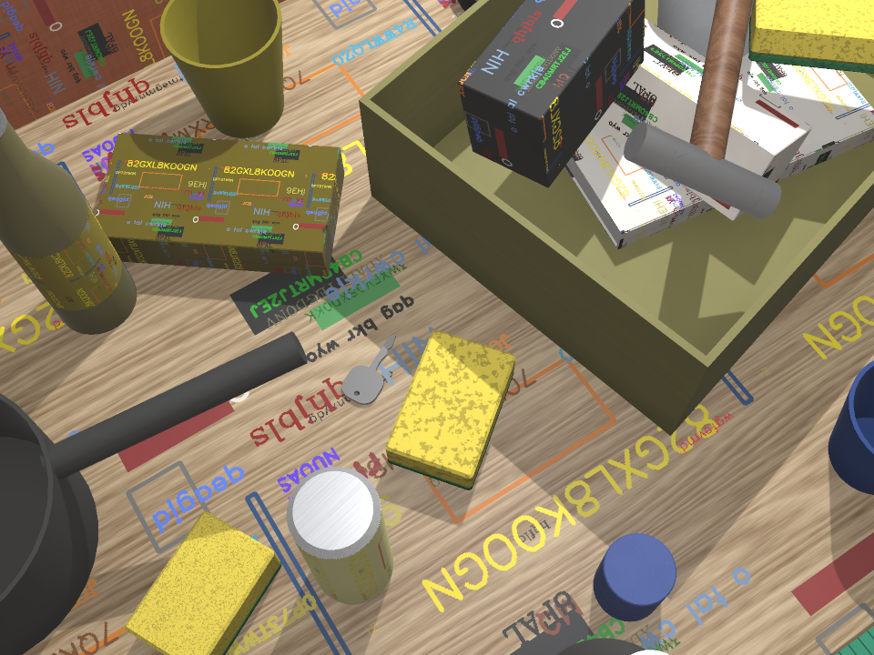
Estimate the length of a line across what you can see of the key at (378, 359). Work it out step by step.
Physical size ≈ 5.9 cm
Edges: (352, 400), (395, 335)
Size in pixels = sqrt((395 - 352)^2 + (400 - 335)^2) = 78 px
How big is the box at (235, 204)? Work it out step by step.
Physical size ≈ 18.1 cm
Edges: (101, 195), (338, 212)
Size in pixels = sqrt((338 - 101)^2 + (212 - 195)^2) = 238 px
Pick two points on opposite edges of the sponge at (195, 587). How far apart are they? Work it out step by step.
Physical size ≈ 6.2 cm
Edges: (163, 567), (246, 620)
Size in pixels = sqrt((246 - 163)^2 + (620 - 567)^2) = 98 px
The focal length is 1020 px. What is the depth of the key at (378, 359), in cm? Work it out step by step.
Depth = focal length * physical size / size in pixels = 1020 * 5.9 / 78 = 77.2 cm
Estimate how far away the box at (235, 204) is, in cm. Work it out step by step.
Depth = focal length * physical size / size in pixels = 1020 * 18.1 / 238 = 77.6 cm
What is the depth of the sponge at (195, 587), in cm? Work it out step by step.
Depth = focal length * physical size / size in pixels = 1020 * 6.2 / 98 = 64.5 cm
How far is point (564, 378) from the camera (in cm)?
74.5
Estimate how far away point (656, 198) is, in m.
0.781
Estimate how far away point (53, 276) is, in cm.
68.6
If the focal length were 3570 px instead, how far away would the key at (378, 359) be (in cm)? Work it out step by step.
Depth = focal length * physical size / size in pixels = 3570 * 5.9 / 78 = 270.0 cm
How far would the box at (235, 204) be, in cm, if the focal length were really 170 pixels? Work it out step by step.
Depth = focal length * physical size / size in pixels = 170 * 18.1 / 238 = 12.9 cm
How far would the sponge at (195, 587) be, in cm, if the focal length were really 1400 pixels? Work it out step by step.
Depth = focal length * physical size / size in pixels = 1400 * 6.2 / 98 = 88.6 cm
